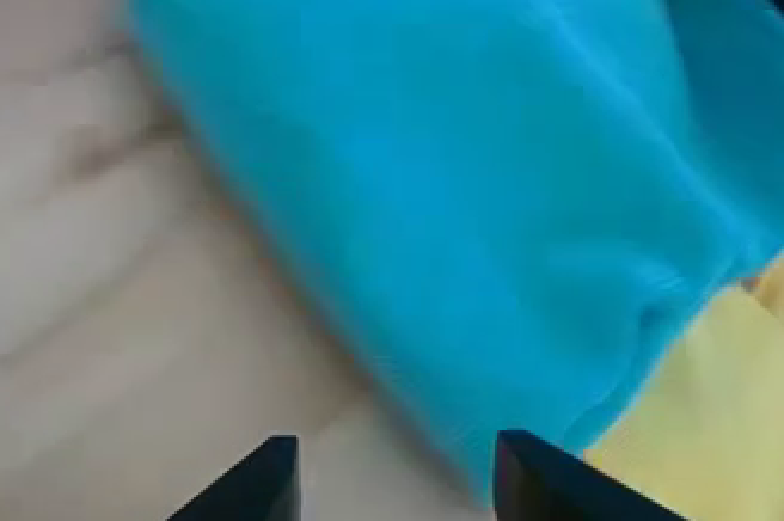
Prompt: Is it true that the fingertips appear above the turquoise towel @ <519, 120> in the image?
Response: No.

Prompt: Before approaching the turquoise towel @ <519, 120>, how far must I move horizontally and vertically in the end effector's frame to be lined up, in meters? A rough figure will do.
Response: Shift 0.04 meters to the right and 0.04 meters up.

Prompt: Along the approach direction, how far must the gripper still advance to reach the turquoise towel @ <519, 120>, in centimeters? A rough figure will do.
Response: 10 centimeters ahead.

